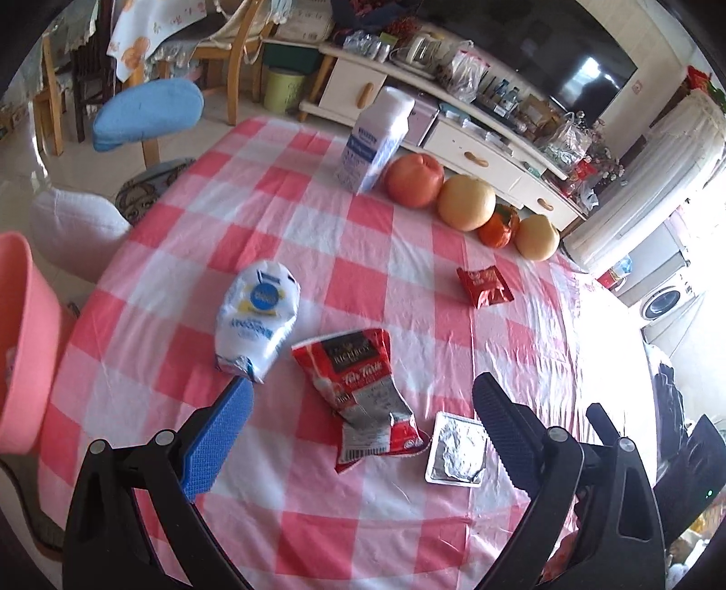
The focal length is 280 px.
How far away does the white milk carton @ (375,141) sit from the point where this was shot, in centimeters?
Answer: I'd say 26.6cm.
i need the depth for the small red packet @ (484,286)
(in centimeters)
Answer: Somewhere near 29.7cm.
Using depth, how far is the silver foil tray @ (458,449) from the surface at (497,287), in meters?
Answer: It comes to 0.189m.
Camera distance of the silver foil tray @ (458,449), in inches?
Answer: The camera is 8.0in from the silver foil tray @ (458,449).
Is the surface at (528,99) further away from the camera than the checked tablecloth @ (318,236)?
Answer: yes
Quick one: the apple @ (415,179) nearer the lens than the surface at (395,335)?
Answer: no
